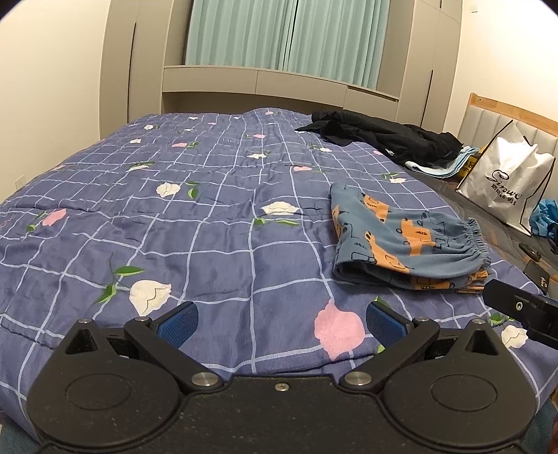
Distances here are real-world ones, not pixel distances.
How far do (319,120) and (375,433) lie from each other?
112.4 cm

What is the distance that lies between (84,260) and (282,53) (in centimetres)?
235.7

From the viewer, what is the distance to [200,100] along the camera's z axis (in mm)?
1749

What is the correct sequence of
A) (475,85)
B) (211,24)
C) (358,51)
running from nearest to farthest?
(475,85), (211,24), (358,51)

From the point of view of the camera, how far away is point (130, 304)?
19.5cm

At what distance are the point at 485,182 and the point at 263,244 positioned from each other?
2.740 feet

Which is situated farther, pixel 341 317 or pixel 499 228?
pixel 499 228

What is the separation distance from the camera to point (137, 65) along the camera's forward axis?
137.7 cm

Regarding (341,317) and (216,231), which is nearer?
(341,317)

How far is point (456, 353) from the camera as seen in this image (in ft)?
0.21

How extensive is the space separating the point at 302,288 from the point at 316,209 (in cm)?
18.5

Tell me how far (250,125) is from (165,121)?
375 mm

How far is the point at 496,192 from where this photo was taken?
2.085 ft

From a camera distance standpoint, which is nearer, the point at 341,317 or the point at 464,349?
the point at 464,349

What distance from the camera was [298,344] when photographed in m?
0.18

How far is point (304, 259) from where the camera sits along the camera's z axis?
0.854 ft

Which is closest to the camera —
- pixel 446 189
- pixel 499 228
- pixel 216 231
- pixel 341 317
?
pixel 341 317

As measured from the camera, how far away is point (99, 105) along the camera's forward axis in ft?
4.83

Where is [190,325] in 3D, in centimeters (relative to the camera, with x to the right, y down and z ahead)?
(-4.7, 4.3, 12.4)

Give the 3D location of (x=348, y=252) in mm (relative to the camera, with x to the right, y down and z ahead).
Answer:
(61, 9, 236)

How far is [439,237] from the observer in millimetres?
302

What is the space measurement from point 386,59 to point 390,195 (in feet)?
7.39

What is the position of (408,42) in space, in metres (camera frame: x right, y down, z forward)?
(1.049, -1.657, 1.499)
